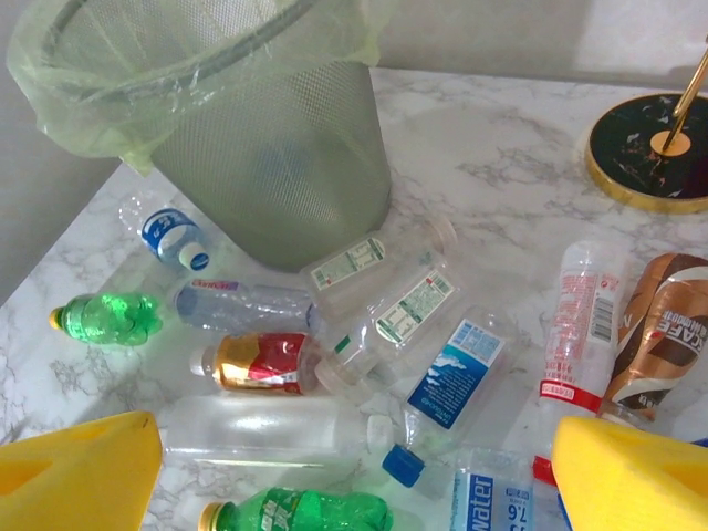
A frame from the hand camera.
> Is the blue-labelled bottle located at (455, 377) within a radius of 65 cm around the gripper fingertips? Answer yes or no.
Yes
> Do we move right or left to line up with the brown coffee bottle located at (654, 343)?
Right
> how far do I still have to push forward to be even with the brown coffee bottle located at (654, 343)
About 21.3 cm
